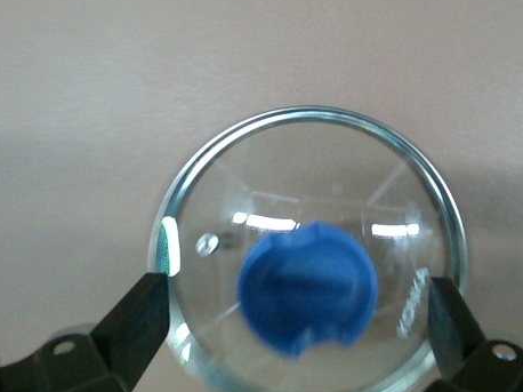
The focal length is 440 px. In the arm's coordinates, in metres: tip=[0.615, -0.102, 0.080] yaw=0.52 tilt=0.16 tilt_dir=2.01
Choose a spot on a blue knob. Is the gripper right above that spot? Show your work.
Blue knob: pixel (308, 287)
Where the gripper would land: (302, 282)
Gap right in the picture ~ 0.003 m
Gap up in the picture ~ -0.002 m
Picture right, in the arm's axes = (cos(yaw), sin(yaw)) = (cos(0.52), sin(0.52)) = (0.868, 0.497)
Picture up, in the arm's axes = (-sin(yaw), cos(yaw)) = (-0.497, 0.868)
Move = gap right * picture right + gap up * picture up = 0.003 * (0.868, 0.497) + (-0.002) * (-0.497, 0.868) = (0.004, 0.000) m
Target = tip + move = (0.615, -0.102) + (0.004, 0.000) = (0.619, -0.102) m
Distance to move = sqrt(0.004**2 + 0.000**2) = 0.004 m
Lined up (within 0.02 m)? 0.004 < 0.02, so yes
